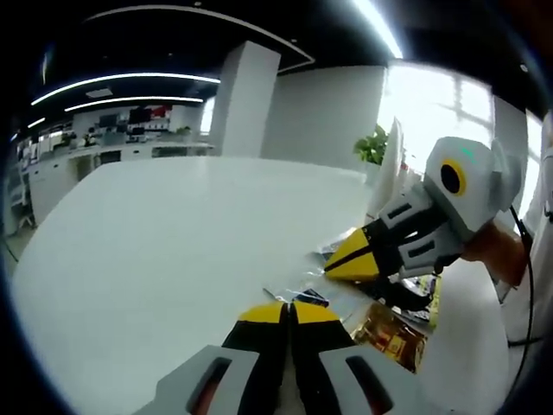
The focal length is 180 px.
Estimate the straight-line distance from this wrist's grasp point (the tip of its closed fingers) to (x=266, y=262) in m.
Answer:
0.043

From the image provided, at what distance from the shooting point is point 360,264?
0.144 m

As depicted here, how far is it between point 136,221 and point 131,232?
0.084 feet

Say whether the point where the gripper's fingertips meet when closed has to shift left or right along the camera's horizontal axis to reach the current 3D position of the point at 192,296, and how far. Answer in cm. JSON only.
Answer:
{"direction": "left", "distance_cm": 6.2}

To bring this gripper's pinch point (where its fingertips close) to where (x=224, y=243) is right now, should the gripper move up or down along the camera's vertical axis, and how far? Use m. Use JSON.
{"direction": "up", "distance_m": 0.025}

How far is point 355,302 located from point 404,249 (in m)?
0.060

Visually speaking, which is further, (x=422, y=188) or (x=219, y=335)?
(x=422, y=188)

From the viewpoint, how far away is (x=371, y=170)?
0.908 meters

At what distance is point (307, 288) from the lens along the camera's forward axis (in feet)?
0.463

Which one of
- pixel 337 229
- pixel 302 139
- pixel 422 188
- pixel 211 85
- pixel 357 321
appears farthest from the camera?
pixel 211 85

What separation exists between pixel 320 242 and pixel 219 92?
311.9cm

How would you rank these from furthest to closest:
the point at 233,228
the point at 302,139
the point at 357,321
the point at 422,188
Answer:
the point at 302,139 > the point at 233,228 > the point at 422,188 > the point at 357,321

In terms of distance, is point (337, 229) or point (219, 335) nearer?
point (219, 335)

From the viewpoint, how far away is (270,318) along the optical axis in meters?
0.083

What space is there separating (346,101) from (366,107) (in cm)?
33.5

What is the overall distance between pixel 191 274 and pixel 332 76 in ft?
10.689

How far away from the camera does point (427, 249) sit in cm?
12.0

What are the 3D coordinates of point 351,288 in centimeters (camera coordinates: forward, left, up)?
(14.7, -5.9, -6.3)

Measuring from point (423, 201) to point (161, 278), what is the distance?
23.9 cm

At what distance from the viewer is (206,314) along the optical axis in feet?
0.320

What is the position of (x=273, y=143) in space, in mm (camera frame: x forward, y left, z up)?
(3310, 223, 1429)

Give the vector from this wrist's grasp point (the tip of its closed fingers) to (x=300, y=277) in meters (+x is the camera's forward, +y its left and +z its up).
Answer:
(0.027, -0.016, -0.001)

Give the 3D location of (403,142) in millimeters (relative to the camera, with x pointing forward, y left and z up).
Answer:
(219, -179, 114)

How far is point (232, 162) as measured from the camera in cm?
68.8

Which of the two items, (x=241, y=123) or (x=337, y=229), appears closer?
(x=337, y=229)

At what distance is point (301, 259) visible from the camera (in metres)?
0.178

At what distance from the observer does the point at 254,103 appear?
236.0 cm
